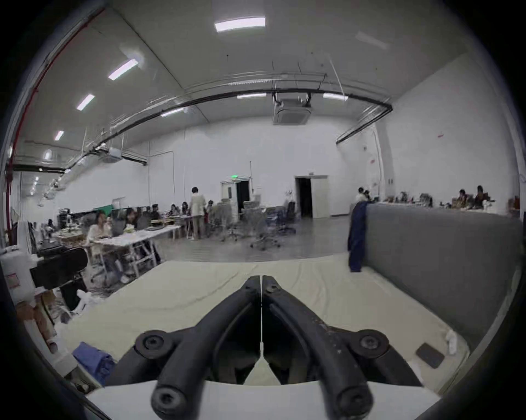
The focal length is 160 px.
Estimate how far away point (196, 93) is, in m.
4.451
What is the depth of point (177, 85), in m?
3.565
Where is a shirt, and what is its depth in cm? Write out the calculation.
Location: (198, 201)
Opposite edges: (198, 192), (198, 215)
Size in pixels = 215 − 192 = 23 px
Actual size ≈ 72.9 cm
Distance = focal length × actual size ÷ size in pixels = 160 × 72.9 ÷ 23 = 507.1 cm
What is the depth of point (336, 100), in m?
5.263
